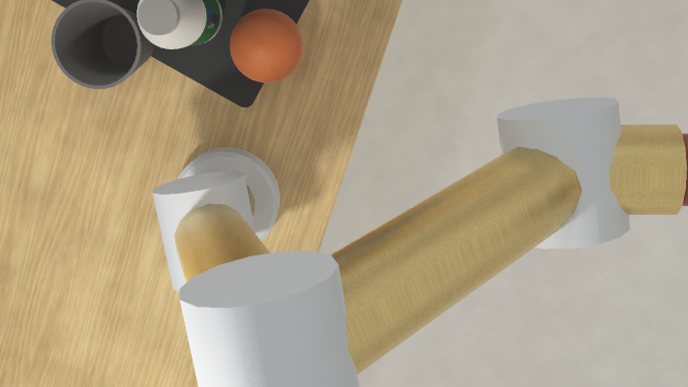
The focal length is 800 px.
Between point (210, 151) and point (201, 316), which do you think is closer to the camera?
point (201, 316)

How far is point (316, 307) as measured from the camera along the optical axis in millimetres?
360

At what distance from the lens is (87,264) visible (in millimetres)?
812

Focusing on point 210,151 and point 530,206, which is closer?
point 530,206

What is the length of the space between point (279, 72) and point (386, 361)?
3.721 ft

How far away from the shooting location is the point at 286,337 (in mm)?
353

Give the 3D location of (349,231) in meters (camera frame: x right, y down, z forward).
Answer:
(0.012, 0.080, 1.674)

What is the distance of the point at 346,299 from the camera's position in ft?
1.281

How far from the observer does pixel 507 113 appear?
1.759 feet

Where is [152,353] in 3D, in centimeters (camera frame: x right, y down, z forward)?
(-19.9, 16.6, 83.3)

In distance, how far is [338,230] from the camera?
5.489 feet

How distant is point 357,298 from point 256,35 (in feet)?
1.211

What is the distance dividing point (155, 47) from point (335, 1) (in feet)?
0.582

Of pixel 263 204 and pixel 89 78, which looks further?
pixel 263 204

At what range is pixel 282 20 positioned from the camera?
0.708 metres

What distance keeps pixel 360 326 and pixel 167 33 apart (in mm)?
328

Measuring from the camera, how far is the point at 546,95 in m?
1.612
